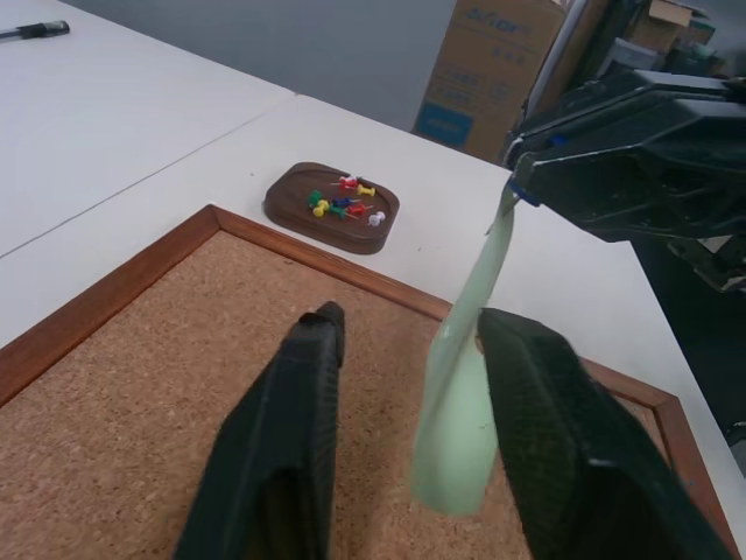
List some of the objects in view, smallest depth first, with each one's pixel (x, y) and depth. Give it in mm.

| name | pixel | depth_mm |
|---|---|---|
| cork board | [104, 455] | 147 |
| brown wooden tray | [284, 203] | 303 |
| colorful push pin | [346, 183] | 347 |
| black pen | [55, 28] | 452 |

